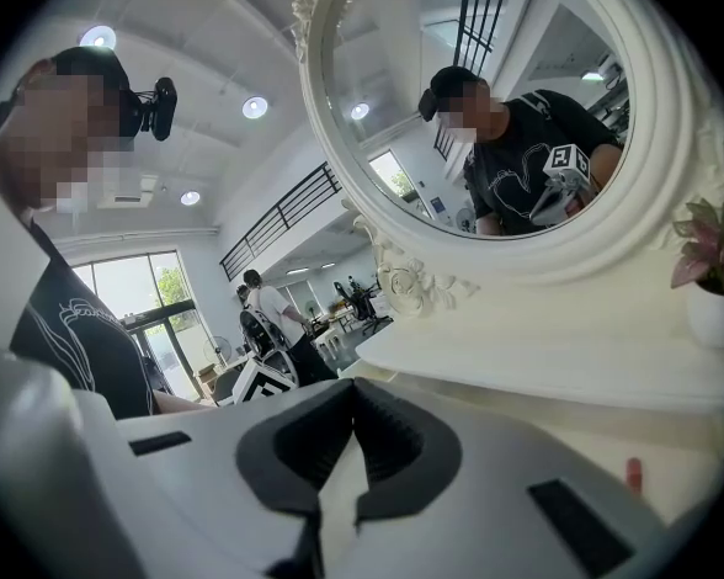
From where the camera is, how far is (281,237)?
4283 millimetres

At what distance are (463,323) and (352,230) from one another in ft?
15.87

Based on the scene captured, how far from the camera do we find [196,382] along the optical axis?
3.38 meters

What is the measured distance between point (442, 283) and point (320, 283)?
5745mm

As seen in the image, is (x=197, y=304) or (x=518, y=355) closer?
(x=518, y=355)

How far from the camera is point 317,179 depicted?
12.231 feet

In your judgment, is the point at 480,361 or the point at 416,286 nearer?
the point at 480,361

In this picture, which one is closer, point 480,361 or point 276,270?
point 480,361

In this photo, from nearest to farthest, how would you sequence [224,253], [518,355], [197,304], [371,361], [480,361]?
[518,355] < [480,361] < [371,361] < [197,304] < [224,253]

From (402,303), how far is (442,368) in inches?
8.24

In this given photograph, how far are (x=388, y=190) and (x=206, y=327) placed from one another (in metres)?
5.83

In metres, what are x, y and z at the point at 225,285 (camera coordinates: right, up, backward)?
(-4.224, 0.123, -4.973)

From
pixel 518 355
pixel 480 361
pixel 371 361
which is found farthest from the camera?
pixel 371 361

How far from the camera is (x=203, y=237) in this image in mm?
4732

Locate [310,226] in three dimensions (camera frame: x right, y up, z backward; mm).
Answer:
(-1162, 1451, -4017)

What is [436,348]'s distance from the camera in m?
0.27

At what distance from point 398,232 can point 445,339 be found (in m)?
0.19

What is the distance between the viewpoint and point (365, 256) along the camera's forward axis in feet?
18.23

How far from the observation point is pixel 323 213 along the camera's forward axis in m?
3.88

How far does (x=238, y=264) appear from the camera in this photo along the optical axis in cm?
491.2

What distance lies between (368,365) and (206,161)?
591.7 cm

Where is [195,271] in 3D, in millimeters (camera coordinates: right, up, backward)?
(-4861, 509, -4274)

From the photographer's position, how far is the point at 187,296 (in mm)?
4003
